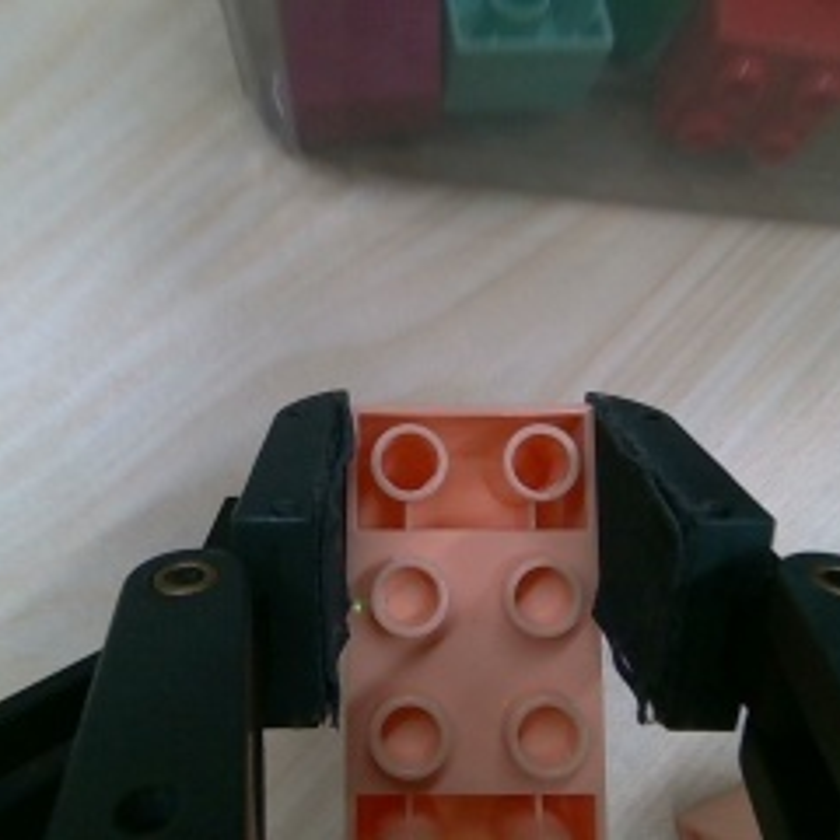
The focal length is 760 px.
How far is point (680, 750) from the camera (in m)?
0.141
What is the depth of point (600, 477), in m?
0.098
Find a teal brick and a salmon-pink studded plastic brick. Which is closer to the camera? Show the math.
Teal brick: at (530, 43), depth ≈ 12.0 cm
Salmon-pink studded plastic brick: at (470, 673), depth ≈ 9.5 cm
Compare the depths: 9.5 < 12.0
Closer: salmon-pink studded plastic brick
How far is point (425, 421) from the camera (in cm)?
10.4
